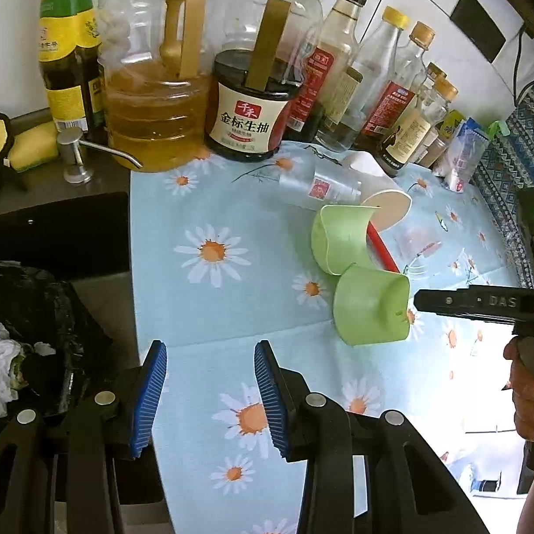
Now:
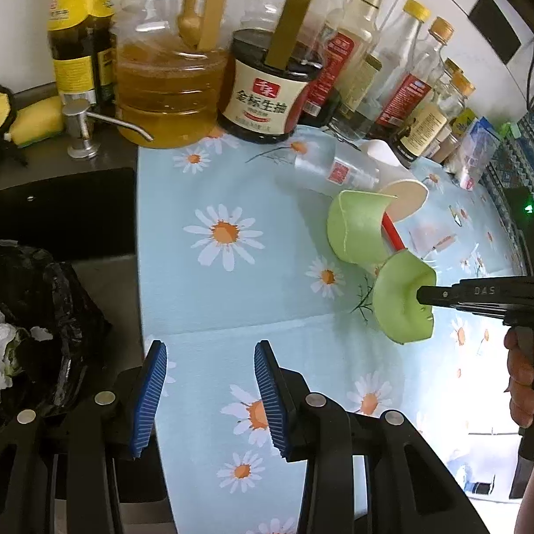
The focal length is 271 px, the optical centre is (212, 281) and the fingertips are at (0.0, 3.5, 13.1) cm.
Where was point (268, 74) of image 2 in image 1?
[249, 96]
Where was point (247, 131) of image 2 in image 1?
[233, 151]
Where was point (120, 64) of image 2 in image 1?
[108, 94]
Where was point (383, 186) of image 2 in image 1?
[366, 197]
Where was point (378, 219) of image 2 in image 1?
[362, 229]
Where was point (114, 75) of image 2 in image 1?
[104, 104]
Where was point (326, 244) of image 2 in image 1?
[311, 257]
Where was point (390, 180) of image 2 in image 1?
[372, 191]
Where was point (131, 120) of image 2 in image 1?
[121, 147]
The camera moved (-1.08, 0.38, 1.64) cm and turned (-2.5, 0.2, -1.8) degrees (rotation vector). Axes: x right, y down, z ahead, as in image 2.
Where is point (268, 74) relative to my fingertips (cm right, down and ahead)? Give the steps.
In image 1: (249, 96)
Lens distortion: too large to triangulate
Depth: about 19.1 cm
Right of the camera: about 5.2 cm
Down from the camera: about -19.0 cm
From the fingertips = (right, down, depth) - fingertips = (5.2, -19.0, 19.1) - (0.0, 3.5, 13.1) = (5.2, -22.5, 6.0) cm
Would closing now pinch that exact spot? no
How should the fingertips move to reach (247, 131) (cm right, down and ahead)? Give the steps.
In image 1: (233, 151)
Lens distortion: too large to triangulate
Depth: about 26.3 cm
Right of the camera: about 3.9 cm
Down from the camera: about -16.5 cm
From the fingertips = (right, down, depth) - fingertips = (3.9, -16.5, 26.3) - (0.0, 3.5, 13.1) = (3.9, -20.0, 13.2) cm
Would closing now pinch that exact spot? no
